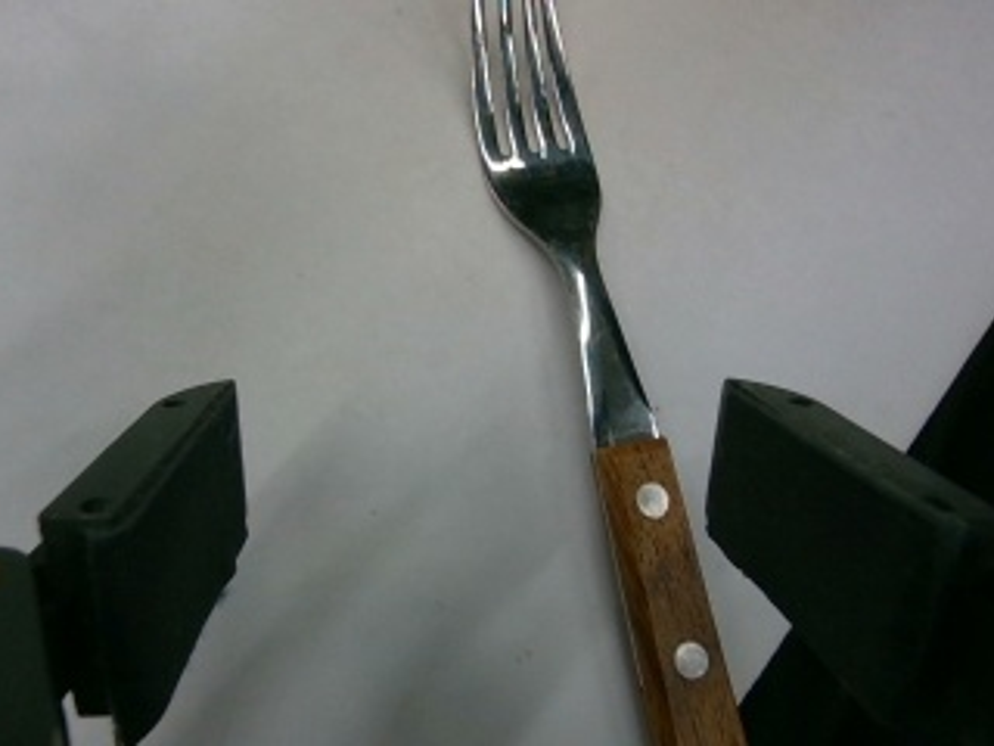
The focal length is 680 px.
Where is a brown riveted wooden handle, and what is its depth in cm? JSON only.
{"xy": [691, 704], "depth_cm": 11.0}
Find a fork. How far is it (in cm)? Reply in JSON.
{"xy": [535, 147], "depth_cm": 14.4}
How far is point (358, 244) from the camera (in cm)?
13.6
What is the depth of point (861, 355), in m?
0.140
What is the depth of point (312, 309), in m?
0.132
